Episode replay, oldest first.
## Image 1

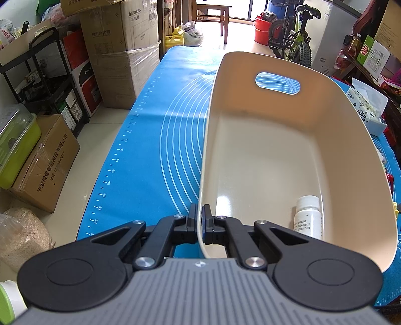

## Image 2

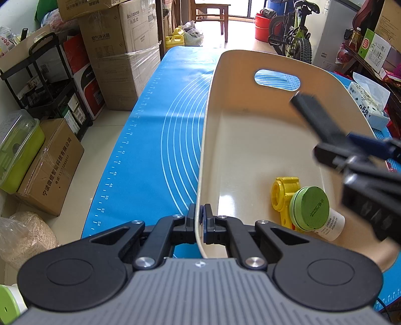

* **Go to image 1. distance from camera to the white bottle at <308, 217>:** 192 mm
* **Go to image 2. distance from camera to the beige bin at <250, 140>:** 291 mm
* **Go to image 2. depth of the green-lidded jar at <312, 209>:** 165 mm
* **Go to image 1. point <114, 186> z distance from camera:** 239 mm
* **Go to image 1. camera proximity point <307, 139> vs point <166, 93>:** Point <307, 139>
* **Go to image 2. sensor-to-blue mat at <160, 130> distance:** 305 mm
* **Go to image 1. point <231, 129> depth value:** 304 mm
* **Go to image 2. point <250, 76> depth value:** 274 mm
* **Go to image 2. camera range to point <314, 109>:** 157 mm
